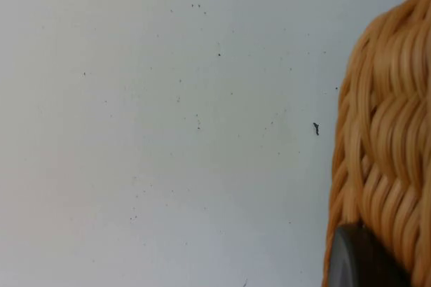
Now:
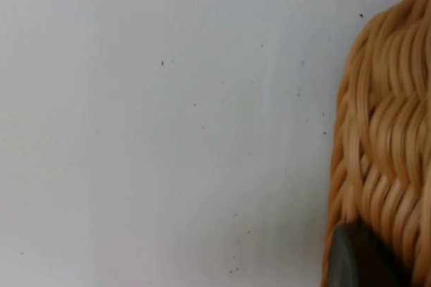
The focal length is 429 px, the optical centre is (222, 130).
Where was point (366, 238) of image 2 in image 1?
on the gripper
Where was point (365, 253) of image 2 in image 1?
on the gripper
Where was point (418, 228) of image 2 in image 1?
on the gripper
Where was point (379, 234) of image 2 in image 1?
on the gripper
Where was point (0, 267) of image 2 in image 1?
out of view
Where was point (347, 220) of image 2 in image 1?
on the gripper
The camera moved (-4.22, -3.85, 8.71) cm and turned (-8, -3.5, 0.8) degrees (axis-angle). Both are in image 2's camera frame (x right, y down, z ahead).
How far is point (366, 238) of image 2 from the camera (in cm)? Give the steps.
Match in image 1: it moves with the camera, so can't triangulate
Estimated depth ≈ 10.1 cm
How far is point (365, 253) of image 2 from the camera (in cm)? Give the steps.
Match in image 1: it moves with the camera, so can't triangulate
Estimated depth ≈ 9.4 cm
